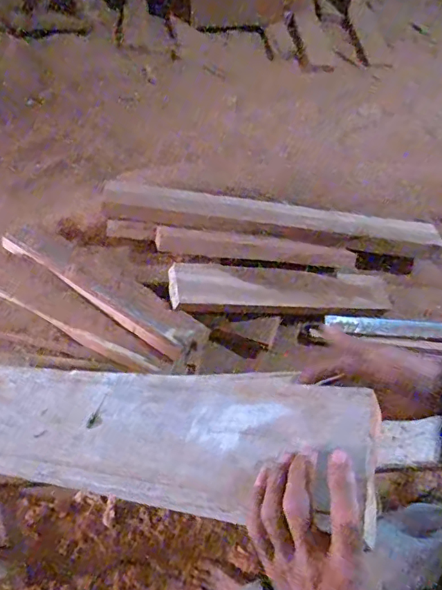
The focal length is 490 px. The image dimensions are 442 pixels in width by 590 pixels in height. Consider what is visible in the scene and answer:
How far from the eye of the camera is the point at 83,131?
1.739 m

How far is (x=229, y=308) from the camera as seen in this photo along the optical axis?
128.1 cm

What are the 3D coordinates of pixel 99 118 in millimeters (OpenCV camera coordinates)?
(-438, -631, 1739)

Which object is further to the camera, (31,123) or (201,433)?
(31,123)

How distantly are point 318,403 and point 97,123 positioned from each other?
5.269 feet

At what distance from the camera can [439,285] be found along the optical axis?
5.290 feet

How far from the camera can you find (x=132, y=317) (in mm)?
1217

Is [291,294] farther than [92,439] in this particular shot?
Yes

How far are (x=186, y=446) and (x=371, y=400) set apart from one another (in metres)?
0.162

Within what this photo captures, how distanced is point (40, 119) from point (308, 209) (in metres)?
1.008

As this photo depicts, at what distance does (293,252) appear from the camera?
144.9 centimetres

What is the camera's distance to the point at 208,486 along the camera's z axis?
399mm

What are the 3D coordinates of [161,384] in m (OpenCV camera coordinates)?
(-0.061, 0.090, 0.488)

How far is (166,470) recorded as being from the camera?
1.383 feet

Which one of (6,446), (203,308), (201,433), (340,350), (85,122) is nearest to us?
(201,433)

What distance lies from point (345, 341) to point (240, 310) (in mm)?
352

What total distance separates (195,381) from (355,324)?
1046 millimetres

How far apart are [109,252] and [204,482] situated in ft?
3.481

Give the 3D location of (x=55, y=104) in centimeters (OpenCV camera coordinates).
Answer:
(-58.3, -66.6, 168.8)

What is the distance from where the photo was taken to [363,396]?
39.8 centimetres

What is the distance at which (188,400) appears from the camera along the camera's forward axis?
0.462m

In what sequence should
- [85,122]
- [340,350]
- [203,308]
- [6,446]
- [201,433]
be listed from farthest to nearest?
[85,122], [340,350], [203,308], [6,446], [201,433]

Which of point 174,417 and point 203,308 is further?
point 203,308
